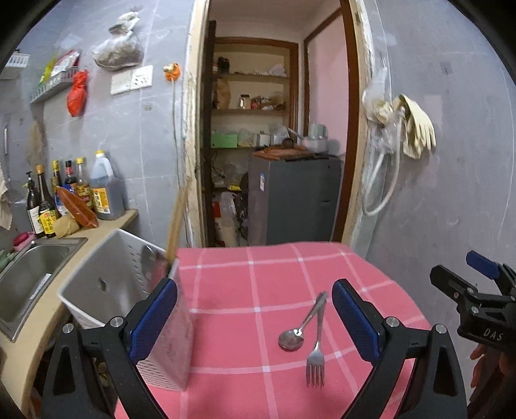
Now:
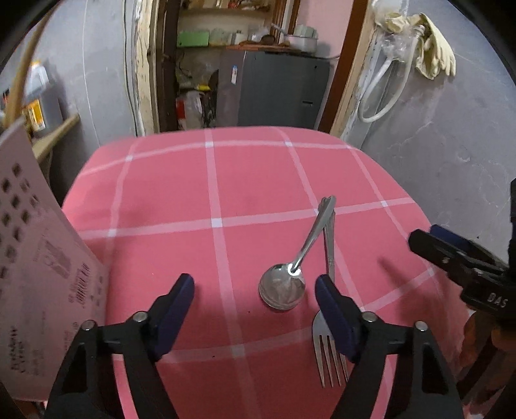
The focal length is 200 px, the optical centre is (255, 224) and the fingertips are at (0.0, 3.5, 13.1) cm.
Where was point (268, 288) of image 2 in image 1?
[283, 339]
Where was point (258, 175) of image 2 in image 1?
[280, 282]
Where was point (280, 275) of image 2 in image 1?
[290, 333]
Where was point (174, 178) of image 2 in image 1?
[231, 283]
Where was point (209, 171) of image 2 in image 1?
[252, 280]
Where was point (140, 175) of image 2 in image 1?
[208, 279]
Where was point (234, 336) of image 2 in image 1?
[264, 362]
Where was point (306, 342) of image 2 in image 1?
[303, 367]
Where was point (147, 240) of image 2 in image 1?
[217, 317]
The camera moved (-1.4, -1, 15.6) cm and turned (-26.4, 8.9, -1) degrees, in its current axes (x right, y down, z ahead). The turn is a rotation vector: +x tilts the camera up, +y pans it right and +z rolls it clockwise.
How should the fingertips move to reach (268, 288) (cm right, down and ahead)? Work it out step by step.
In image 1: (283, 339)
Lens distortion: too large to triangulate
Depth ≈ 13.6 cm
Right of the camera ≈ 1.0 cm
Down from the camera ≈ 4.5 cm
From the fingertips = (right, down, depth) − fingertips = (1.0, 4.5, 13.6) − (0.0, 3.5, 13.1) = (1.0, 1.0, 0.5) cm
Between the fingers? maybe
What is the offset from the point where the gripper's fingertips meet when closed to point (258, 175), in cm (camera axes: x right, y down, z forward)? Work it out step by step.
In image 1: (280, 282)
Lens distortion: too large to triangulate
Depth ≈ 21.0 cm
Right of the camera ≈ 0.4 cm
Down from the camera ≈ -5.3 cm
From the fingertips = (right, down, depth) − fingertips = (0.4, -5.3, 21.0) − (0.0, 3.5, 13.1) = (0.4, -8.8, 7.9) cm
Between the fingers? no
